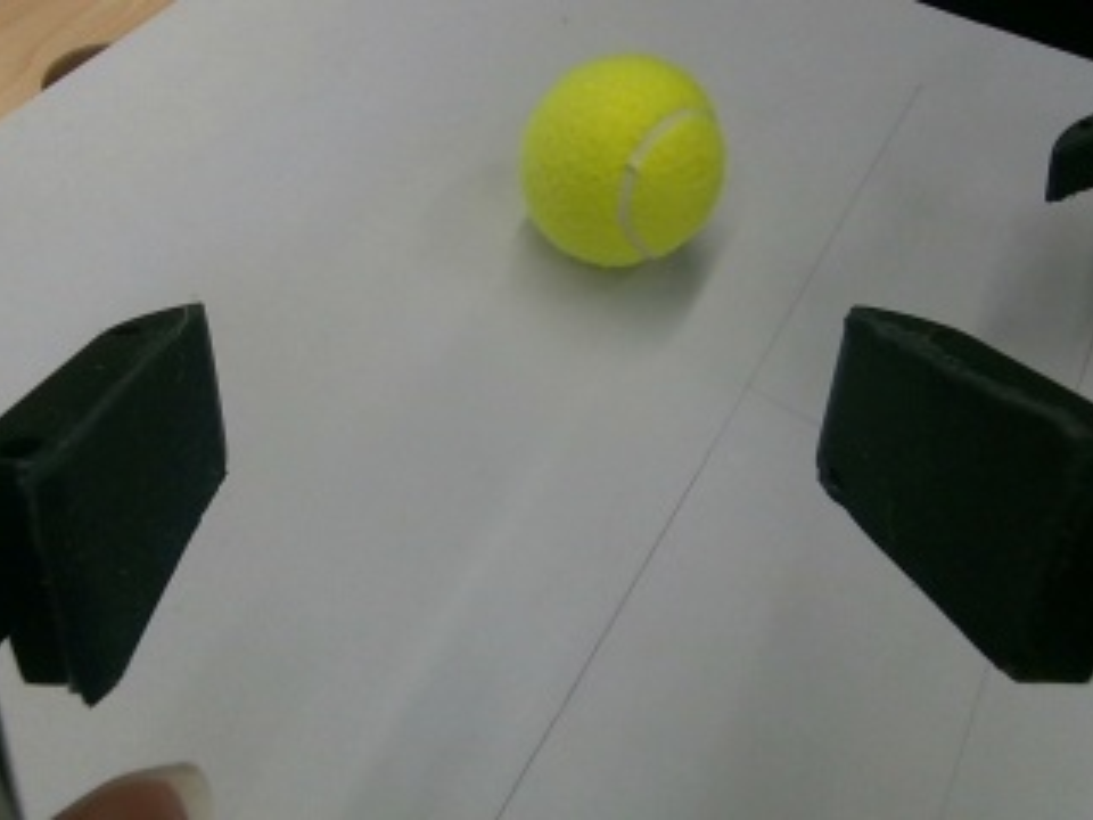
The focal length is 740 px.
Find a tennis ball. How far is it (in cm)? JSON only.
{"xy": [623, 152], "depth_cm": 21.5}
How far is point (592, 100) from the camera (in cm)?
21.8
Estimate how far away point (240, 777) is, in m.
0.183
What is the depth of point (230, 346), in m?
0.245
